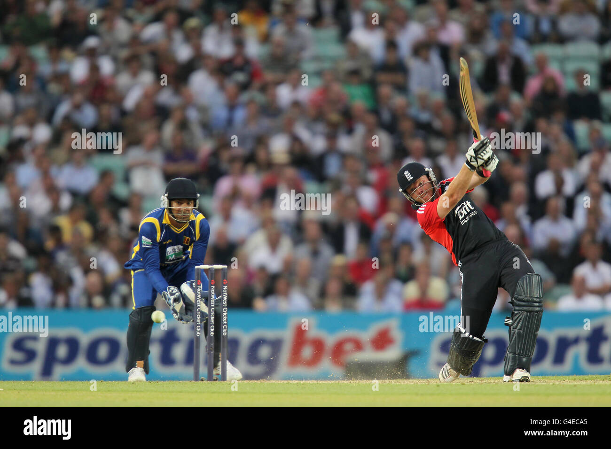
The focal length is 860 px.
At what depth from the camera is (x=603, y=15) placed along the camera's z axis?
1697cm

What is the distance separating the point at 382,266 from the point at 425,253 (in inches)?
29.5

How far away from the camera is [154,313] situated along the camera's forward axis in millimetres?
8633

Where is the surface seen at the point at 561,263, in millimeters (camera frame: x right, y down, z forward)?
(4136, 627, 13836)

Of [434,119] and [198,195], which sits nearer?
[198,195]

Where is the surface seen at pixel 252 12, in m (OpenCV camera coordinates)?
(-1.07, -4.25, 17.16)

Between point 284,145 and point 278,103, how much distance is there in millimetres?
1095

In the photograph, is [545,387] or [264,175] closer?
[545,387]

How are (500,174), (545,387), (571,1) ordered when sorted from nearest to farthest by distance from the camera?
(545,387) → (500,174) → (571,1)

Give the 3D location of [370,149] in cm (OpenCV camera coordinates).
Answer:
(112, -130, 1485)

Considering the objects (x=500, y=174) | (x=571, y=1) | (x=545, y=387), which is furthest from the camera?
(x=571, y=1)

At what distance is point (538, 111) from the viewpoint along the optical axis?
51.2ft

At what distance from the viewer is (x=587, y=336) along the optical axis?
474 inches

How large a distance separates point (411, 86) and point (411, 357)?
5994mm

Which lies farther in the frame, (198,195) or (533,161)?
(533,161)

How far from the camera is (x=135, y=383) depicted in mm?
8969

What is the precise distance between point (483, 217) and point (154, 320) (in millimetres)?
3478

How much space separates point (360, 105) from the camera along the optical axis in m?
15.3

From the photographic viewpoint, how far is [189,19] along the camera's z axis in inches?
659

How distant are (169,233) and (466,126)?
303 inches

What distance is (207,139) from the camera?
15344mm

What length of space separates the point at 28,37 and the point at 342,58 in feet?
20.6

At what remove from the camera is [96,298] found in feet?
42.2
